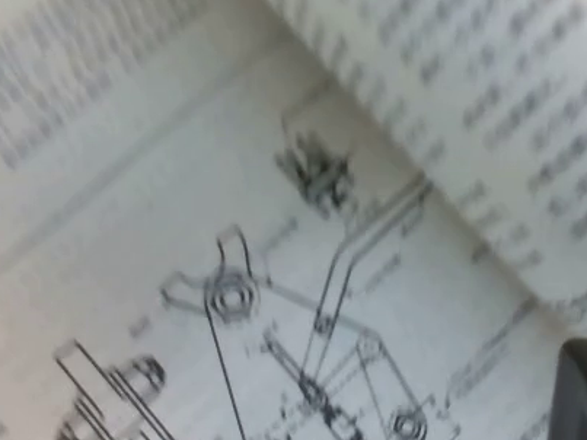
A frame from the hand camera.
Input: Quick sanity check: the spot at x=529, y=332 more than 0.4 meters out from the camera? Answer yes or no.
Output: No.
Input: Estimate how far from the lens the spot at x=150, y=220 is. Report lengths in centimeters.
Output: 19.7 centimeters, roughly.
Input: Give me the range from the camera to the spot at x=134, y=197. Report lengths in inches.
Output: 7.8 inches from the camera.
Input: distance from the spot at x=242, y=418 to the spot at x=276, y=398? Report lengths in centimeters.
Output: Roughly 0.9 centimeters in a straight line.
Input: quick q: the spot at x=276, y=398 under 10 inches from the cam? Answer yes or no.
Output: Yes.
